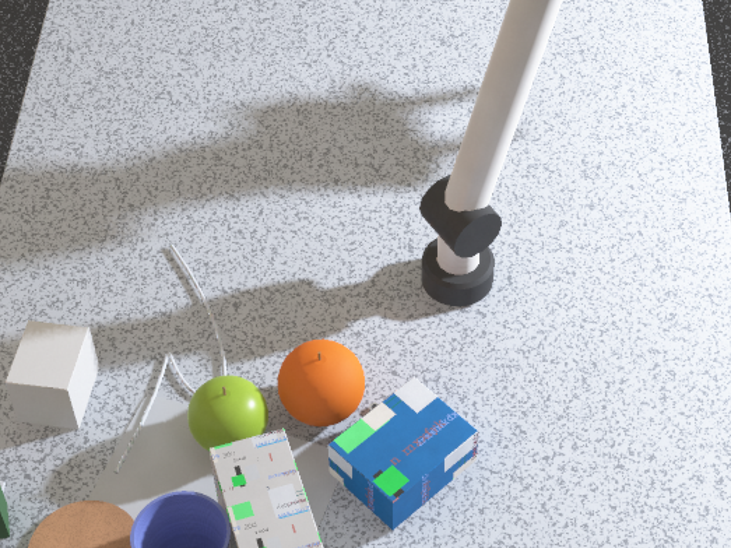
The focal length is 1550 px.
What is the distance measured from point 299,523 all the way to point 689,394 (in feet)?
1.37

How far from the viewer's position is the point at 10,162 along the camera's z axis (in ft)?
5.45

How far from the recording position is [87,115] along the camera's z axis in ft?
5.59

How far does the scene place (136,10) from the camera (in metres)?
1.81

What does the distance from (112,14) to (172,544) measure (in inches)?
28.24

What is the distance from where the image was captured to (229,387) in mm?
1390

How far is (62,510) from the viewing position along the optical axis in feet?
4.55

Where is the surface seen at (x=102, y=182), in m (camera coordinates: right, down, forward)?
(-0.274, -0.096, 1.641)

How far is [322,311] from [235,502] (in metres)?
0.29

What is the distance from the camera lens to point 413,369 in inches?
58.39

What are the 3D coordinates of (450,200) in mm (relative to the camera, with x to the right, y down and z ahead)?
(80, -69, 1447)

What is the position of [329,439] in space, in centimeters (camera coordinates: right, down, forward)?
(-3.3, 15.3, 143.5)

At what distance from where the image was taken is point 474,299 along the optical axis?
152.3 centimetres

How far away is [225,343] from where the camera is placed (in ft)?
4.94

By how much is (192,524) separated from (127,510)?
88mm

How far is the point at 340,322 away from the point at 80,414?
0.862 feet

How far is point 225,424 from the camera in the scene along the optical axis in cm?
137.6
